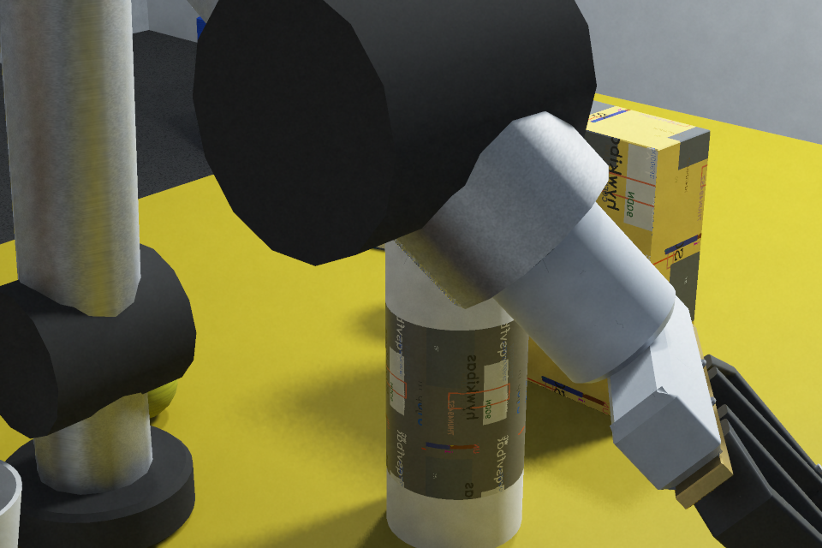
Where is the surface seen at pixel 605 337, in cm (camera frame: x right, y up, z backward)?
(6.7, -2.2, -50.2)

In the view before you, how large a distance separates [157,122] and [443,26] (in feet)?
11.76

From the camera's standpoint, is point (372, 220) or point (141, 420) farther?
point (141, 420)

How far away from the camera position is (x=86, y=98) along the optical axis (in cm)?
80.6

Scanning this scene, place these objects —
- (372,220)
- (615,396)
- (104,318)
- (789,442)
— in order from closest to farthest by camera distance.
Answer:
(372,220) < (615,396) < (789,442) < (104,318)

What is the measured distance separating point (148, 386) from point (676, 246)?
379 mm

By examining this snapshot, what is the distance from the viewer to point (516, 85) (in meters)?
0.48

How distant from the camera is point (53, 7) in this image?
779mm

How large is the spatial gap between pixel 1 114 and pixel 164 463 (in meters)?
3.28

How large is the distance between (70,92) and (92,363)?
0.533 ft

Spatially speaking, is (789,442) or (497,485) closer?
(789,442)

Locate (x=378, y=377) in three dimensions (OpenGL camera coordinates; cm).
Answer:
(-2.5, -8.0, -113.2)

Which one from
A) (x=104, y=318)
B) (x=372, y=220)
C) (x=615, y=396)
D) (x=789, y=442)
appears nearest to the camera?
(x=372, y=220)

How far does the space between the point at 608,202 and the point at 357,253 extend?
22.65 inches

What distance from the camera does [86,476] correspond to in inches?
35.65

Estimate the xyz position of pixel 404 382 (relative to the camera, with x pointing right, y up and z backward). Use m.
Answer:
(-0.004, -0.065, -0.879)

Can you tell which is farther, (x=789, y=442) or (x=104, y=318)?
(x=104, y=318)

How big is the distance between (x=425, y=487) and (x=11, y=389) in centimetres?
25.8

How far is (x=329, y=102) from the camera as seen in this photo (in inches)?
17.87

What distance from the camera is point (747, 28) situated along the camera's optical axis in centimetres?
337.2

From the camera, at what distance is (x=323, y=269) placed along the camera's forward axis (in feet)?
4.36

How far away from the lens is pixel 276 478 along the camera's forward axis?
99.5 centimetres

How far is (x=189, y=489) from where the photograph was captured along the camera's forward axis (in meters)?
0.94
